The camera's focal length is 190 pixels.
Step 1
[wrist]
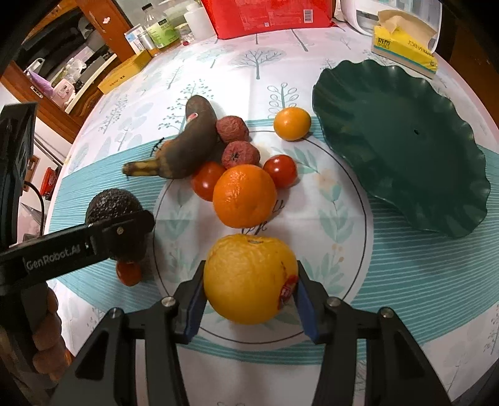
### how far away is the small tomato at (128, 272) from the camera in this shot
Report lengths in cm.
13.7 cm

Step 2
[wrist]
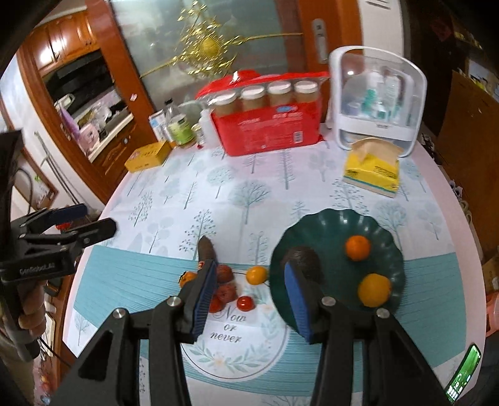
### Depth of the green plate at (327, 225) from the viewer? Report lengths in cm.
33.4 cm

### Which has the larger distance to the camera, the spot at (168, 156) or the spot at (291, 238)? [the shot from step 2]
the spot at (168, 156)

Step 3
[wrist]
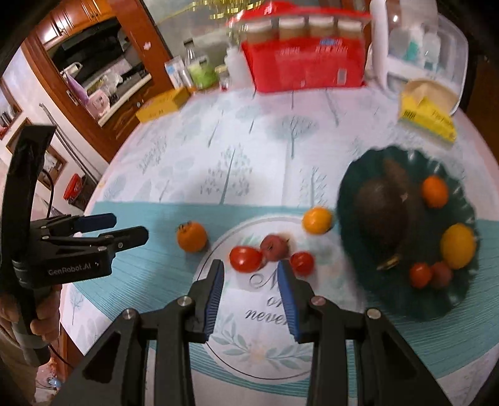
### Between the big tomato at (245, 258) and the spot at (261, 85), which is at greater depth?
the spot at (261, 85)

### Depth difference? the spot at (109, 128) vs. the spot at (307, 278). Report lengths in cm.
79.6 cm

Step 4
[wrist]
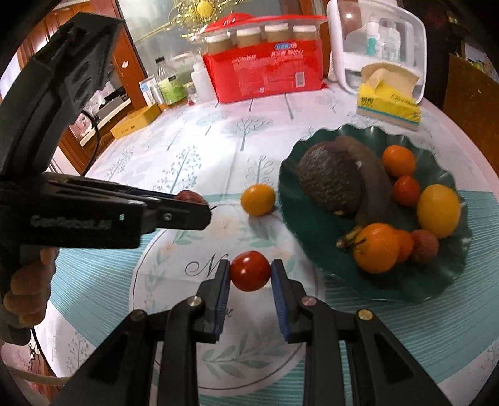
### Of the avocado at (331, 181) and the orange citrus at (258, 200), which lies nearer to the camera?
the avocado

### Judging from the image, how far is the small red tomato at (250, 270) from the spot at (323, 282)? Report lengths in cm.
7.5 cm

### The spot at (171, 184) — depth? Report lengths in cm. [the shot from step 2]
52.8 cm

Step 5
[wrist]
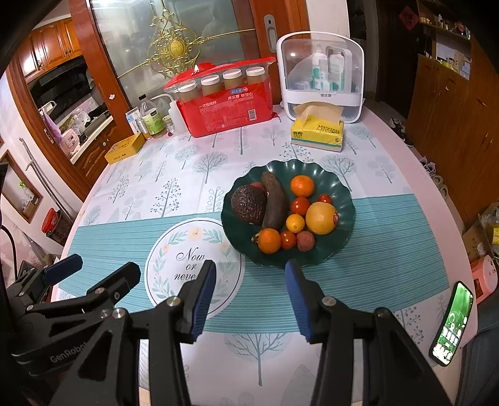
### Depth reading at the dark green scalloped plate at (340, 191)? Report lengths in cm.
33.2 cm

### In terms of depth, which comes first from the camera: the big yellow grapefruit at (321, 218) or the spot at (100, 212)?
the big yellow grapefruit at (321, 218)

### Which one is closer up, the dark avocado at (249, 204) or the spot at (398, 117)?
the dark avocado at (249, 204)

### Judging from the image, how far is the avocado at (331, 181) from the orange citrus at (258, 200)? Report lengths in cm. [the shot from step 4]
7.1 cm

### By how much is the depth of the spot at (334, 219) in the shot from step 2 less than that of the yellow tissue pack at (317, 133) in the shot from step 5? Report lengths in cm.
8.3 cm

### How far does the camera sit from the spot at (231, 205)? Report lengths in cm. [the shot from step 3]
26.7 cm

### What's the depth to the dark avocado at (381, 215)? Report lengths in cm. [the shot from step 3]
15.3 cm

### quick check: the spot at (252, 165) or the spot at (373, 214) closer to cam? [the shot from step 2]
the spot at (373, 214)

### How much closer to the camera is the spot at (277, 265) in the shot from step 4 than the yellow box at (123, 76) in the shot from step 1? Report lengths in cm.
25.3 cm

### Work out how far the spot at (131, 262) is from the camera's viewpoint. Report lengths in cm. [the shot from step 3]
26.7 cm

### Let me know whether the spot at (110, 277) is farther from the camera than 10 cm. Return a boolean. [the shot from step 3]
true

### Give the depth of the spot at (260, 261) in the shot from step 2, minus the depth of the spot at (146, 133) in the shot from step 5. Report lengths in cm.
-33.0 cm

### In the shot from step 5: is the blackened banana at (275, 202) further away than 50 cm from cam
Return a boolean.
false

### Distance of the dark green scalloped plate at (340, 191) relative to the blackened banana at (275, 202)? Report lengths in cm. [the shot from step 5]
13.1 cm

